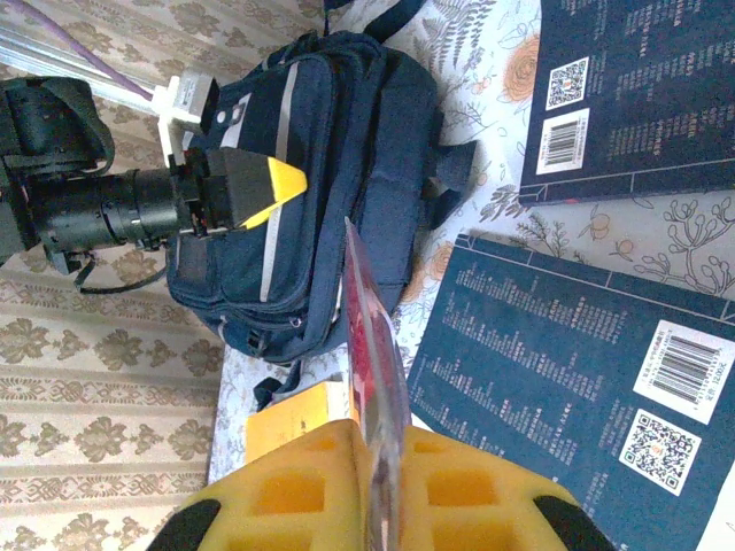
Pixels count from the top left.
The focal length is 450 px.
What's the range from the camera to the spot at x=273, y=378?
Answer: 20.6 inches
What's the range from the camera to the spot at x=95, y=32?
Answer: 27.8 inches
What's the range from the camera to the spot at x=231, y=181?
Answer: 13.1 inches
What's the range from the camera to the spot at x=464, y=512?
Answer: 2.3 inches
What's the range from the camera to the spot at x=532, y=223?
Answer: 10.6 inches
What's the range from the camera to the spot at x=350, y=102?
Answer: 13.8 inches
